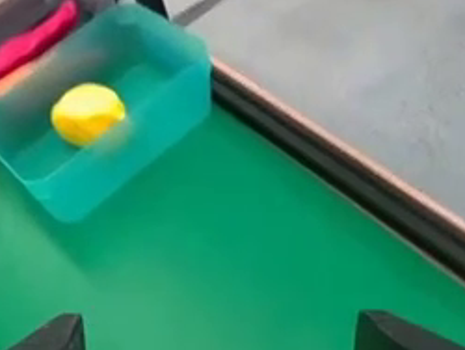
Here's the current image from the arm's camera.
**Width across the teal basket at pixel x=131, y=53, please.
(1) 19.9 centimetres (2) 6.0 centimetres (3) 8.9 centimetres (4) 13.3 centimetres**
1

